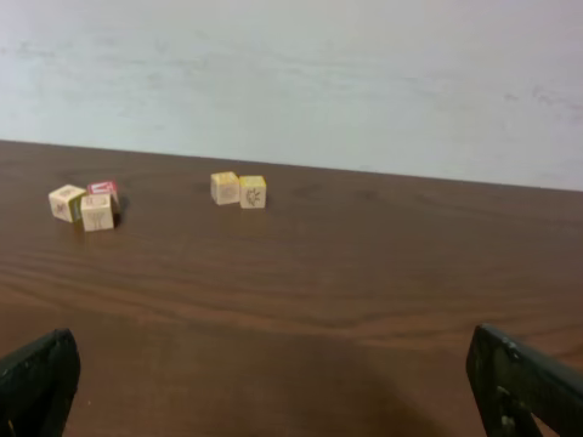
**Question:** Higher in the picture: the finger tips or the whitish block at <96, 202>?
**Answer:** The whitish block at <96, 202> is higher in the picture.

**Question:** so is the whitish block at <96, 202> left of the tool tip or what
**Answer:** Yes

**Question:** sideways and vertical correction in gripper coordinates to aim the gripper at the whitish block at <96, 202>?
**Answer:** You'd move 7.2 inches to the left and 3.5 inches down.

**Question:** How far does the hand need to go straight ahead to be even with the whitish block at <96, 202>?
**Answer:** 12.4 inches along the approach axis.

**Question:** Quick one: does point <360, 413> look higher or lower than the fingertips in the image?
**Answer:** Point <360, 413> is lower in the image.

